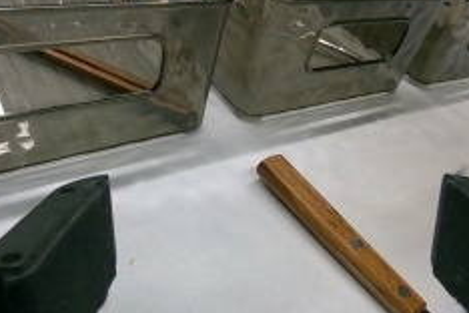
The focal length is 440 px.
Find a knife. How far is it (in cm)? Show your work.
Pixel: (385, 285)
Opposite edges: (378, 299), (401, 277)
Apparent span = sqrt((401 - 378)**2 + (299 - 277)**2) = 32 px
True span ~ 1.4 cm
Distance from the camera = focal length * true span / apparent span = 440 * 1.4 / 32 = 19.2 cm
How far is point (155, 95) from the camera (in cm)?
20.7
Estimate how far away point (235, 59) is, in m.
0.25
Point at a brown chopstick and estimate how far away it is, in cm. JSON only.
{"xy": [127, 83], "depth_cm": 25.0}
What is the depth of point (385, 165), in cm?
26.2
